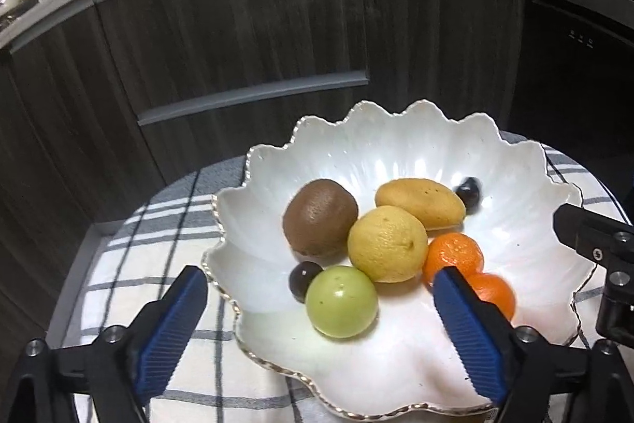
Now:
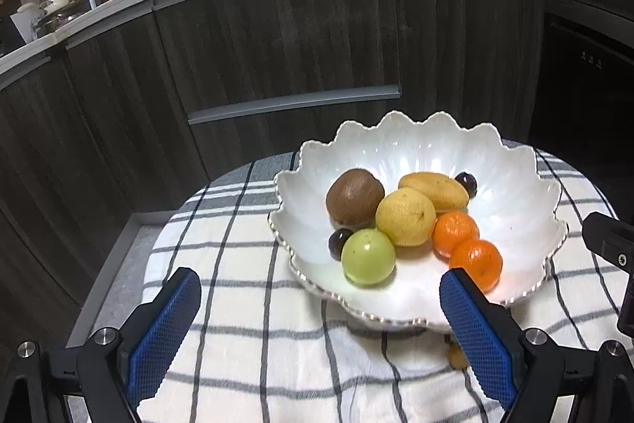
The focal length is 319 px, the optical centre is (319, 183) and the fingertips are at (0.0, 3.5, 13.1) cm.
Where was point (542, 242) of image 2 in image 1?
[565, 268]
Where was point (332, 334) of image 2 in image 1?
[301, 406]
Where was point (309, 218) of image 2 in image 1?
[262, 248]
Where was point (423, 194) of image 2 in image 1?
[410, 212]
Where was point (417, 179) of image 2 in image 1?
[398, 189]
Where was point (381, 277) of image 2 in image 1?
[360, 328]
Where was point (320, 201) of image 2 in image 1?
[276, 224]
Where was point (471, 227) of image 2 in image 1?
[474, 255]
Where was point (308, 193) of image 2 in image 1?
[260, 214]
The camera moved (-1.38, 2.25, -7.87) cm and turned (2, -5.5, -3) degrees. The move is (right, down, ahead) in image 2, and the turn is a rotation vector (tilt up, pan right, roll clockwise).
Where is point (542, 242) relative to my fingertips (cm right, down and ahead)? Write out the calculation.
Match in image 1: (565, 268)
Lens distortion: too large to triangulate
Depth by eye ≈ 23.2 cm
Right of the camera ≈ 20.1 cm
Down from the camera ≈ 5.3 cm
Offset = (right, down, depth) - fingertips = (20.1, 5.3, 23.2) - (0.0, 3.5, 13.1) = (20.1, 1.8, 10.1) cm
If I closed now, would that point be between the fingertips? no
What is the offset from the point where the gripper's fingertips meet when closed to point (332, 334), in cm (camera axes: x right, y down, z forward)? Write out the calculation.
Match in image 1: (301, 406)
Lens distortion: too large to triangulate
Depth by eye ≈ 23.8 cm
Right of the camera ≈ 1.1 cm
Down from the camera ≈ 12.2 cm
Offset = (right, down, depth) - fingertips = (1.1, 12.2, 23.8) - (0.0, 3.5, 13.1) = (1.1, 8.7, 10.7) cm
If I closed now, would that point be between the fingertips? no
